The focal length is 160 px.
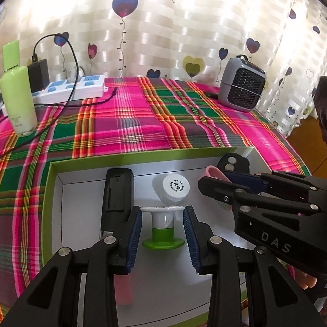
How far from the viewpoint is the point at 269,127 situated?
34.3 centimetres

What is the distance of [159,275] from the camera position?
4.02 inches

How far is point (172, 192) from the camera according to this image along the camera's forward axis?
0.135 meters

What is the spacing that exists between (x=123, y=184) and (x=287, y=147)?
1.320 feet

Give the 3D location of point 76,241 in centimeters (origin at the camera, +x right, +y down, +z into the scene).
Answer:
(-7.4, 6.6, 10.5)

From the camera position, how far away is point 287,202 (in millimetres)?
75

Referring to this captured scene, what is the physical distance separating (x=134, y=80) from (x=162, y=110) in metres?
0.156

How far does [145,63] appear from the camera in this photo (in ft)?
1.193

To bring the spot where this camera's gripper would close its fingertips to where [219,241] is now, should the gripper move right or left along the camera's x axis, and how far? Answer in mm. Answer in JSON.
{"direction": "right", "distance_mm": 32}

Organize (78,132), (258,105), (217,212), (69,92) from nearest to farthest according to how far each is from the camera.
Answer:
1. (217,212)
2. (78,132)
3. (69,92)
4. (258,105)

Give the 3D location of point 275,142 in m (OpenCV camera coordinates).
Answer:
(0.264, -0.053, 0.295)

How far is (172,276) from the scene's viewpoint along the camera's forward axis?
0.338ft

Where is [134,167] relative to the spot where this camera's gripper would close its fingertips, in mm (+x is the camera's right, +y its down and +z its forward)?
(-26, -37, 19)

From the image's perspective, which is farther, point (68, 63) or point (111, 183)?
point (68, 63)

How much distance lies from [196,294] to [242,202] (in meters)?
0.087

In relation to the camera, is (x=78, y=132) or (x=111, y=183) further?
(x=78, y=132)

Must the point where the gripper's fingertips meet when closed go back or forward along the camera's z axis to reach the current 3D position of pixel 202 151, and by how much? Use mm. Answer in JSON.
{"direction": "forward", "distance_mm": 32}

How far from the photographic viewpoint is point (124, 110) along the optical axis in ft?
0.791

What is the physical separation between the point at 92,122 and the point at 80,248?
17.1cm

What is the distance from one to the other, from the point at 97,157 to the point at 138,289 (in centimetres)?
11.6

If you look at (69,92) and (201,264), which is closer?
(201,264)

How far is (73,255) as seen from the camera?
0.061 metres

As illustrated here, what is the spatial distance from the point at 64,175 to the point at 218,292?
0.150 m

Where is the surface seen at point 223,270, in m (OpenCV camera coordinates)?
(0.026, 0.046, 0.052)

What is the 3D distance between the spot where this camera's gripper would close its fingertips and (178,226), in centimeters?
2.3

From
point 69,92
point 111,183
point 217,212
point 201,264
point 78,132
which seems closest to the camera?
point 201,264

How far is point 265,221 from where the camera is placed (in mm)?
67
